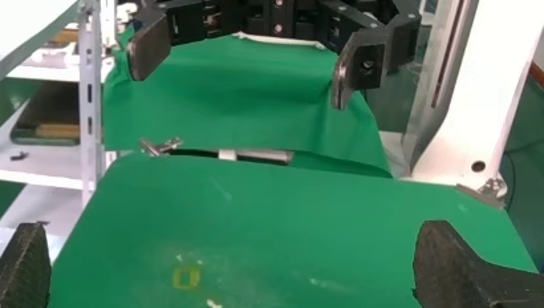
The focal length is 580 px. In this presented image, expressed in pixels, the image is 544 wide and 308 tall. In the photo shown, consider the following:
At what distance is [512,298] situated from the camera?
0.127 meters

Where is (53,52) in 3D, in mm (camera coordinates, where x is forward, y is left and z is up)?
(1527, 594, 277)

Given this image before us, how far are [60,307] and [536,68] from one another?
12.154 feet

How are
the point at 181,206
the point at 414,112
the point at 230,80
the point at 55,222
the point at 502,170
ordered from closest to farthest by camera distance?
the point at 181,206
the point at 230,80
the point at 55,222
the point at 414,112
the point at 502,170

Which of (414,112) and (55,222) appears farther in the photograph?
(414,112)

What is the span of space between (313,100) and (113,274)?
85.3 cm

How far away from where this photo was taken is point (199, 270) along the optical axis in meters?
0.685

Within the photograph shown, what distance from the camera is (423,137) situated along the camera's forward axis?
2.018m

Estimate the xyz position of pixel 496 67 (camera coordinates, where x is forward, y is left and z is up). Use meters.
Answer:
(1.841, -0.655, 0.253)

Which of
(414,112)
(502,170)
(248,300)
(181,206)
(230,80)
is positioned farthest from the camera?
(502,170)

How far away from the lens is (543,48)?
371.3cm

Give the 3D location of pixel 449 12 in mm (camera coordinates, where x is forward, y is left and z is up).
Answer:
(1849, -518, 417)

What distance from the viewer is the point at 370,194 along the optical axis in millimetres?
883

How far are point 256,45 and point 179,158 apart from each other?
62.8cm

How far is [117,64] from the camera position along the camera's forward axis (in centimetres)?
133.1

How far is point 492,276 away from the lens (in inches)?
5.30

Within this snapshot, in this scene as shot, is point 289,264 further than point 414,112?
No

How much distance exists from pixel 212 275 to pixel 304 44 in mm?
904

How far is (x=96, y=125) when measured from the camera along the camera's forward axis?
0.816 metres

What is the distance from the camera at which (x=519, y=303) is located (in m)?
0.125

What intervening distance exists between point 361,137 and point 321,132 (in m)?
0.095

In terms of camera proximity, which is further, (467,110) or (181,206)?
(467,110)

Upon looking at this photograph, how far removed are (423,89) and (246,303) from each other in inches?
59.25
